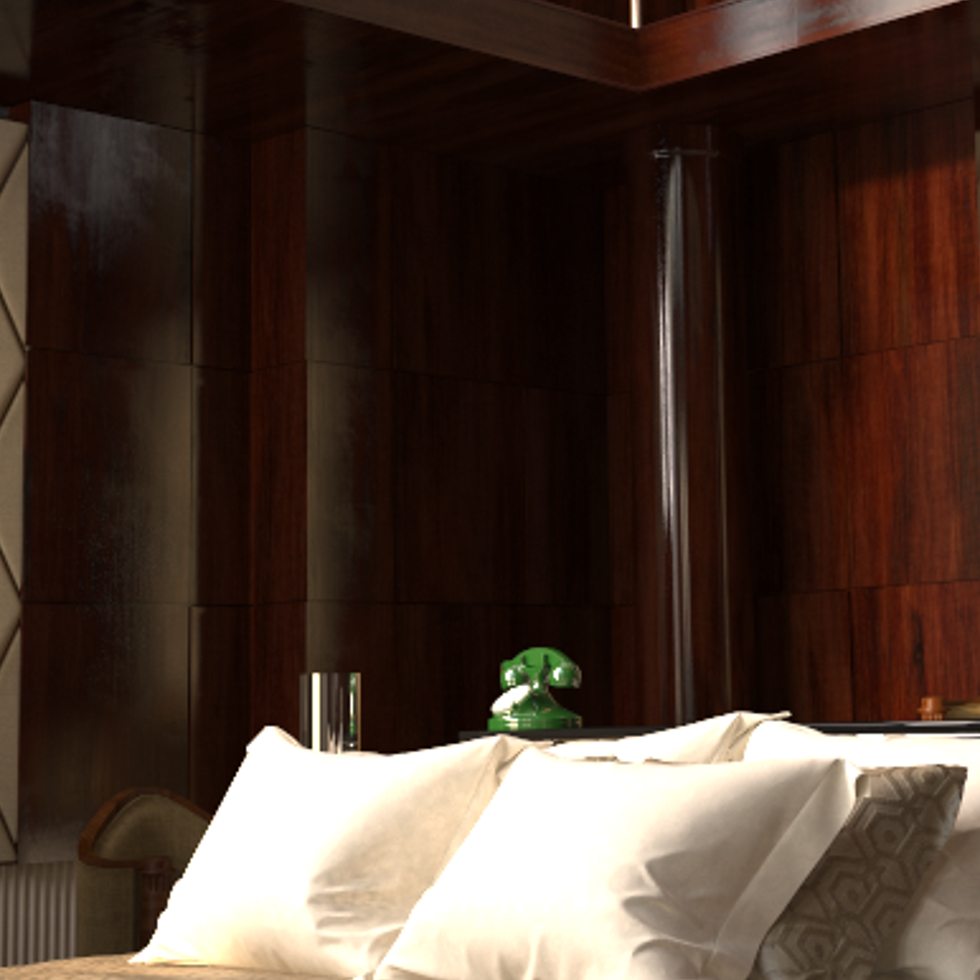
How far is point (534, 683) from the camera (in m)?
3.587
